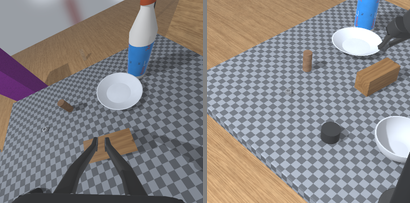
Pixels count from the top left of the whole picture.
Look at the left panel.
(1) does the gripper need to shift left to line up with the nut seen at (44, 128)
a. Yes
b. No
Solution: a
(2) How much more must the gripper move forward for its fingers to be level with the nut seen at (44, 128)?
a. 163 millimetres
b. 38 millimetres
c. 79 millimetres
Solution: a
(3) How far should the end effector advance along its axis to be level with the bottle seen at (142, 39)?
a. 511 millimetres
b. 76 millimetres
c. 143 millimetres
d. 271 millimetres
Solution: b
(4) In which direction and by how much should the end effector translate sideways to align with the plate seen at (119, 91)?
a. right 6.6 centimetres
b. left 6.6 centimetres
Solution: a
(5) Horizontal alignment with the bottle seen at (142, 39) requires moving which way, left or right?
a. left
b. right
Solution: b
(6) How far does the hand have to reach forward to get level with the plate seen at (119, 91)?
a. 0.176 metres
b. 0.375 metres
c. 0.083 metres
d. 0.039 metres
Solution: a
